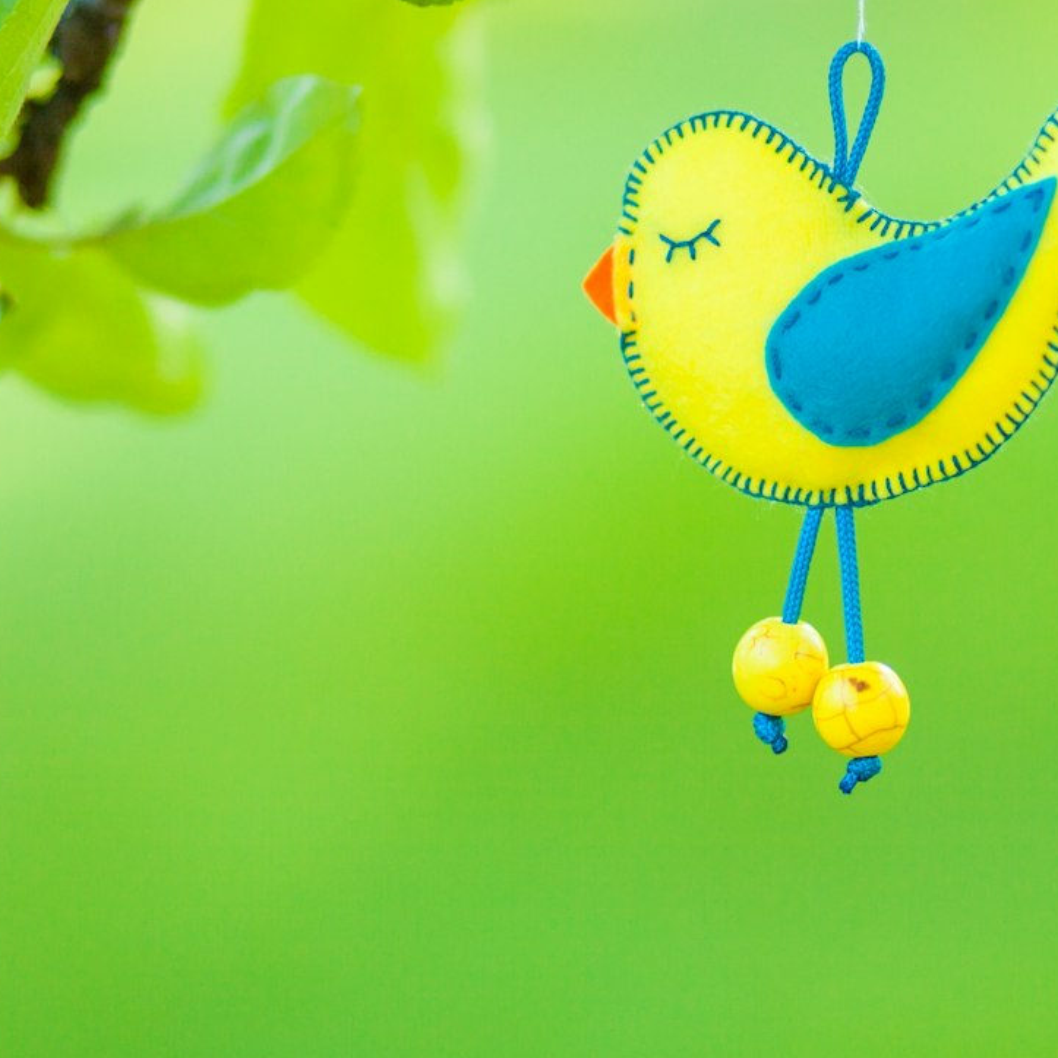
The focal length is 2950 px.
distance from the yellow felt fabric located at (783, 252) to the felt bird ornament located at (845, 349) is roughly 0.024 metres
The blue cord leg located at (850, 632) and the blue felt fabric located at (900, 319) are 0.062 metres apart.
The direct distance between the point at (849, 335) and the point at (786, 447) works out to 0.026 metres.
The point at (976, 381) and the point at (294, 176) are 0.122 metres apart.
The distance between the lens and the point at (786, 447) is 0.504 metres.
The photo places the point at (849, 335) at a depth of 0.490 metres.
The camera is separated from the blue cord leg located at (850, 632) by 0.519 metres.
